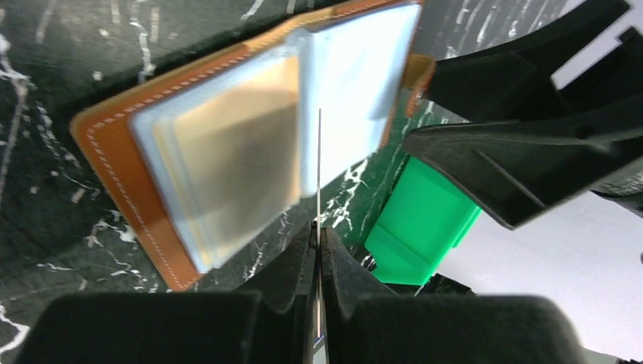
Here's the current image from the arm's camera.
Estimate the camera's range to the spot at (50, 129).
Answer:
0.091 metres
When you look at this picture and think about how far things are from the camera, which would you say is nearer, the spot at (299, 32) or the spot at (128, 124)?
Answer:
the spot at (128, 124)
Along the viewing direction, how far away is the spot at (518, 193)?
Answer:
0.195 metres
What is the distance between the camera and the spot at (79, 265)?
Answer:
0.121 metres
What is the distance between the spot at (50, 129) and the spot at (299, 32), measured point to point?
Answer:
0.083 metres
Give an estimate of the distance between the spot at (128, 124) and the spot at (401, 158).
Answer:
0.269 metres
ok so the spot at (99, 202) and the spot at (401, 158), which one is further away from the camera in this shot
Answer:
the spot at (401, 158)
